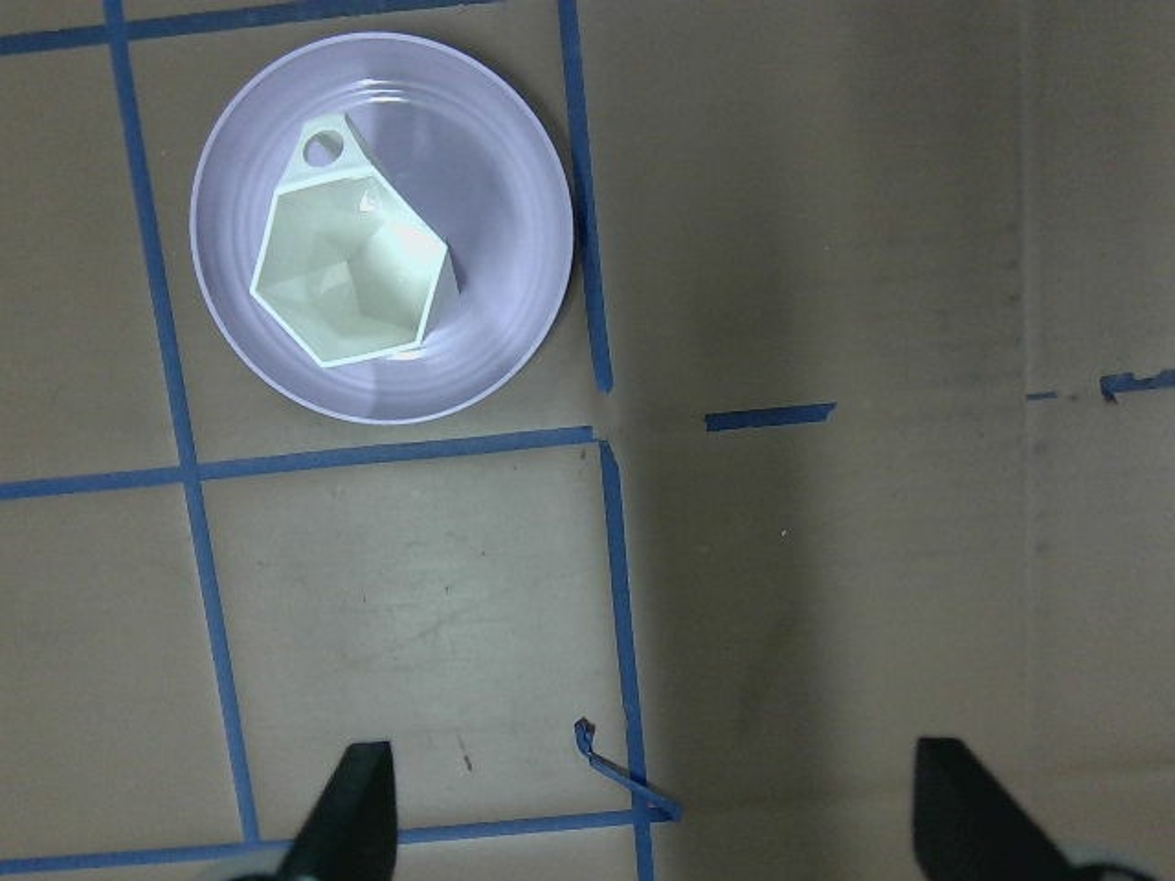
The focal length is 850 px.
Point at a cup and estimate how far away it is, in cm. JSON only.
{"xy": [349, 276], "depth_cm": 46.2}
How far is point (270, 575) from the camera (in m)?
0.497
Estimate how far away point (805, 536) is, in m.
0.493
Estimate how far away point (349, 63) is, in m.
0.442
